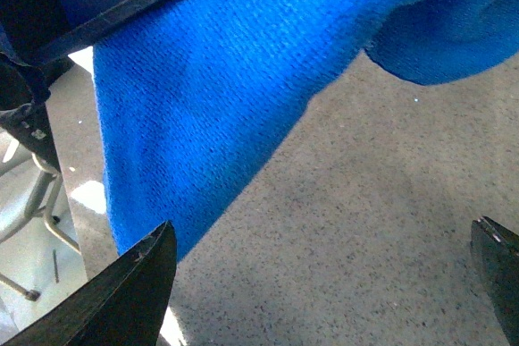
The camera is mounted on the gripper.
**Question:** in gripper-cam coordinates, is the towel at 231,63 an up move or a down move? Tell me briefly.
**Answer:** The answer is up.

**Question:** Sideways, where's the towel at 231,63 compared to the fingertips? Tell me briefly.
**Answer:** 2.6 centimetres left to line up with the towel at 231,63.

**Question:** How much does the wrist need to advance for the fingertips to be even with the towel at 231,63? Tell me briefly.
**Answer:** 4.1 centimetres.

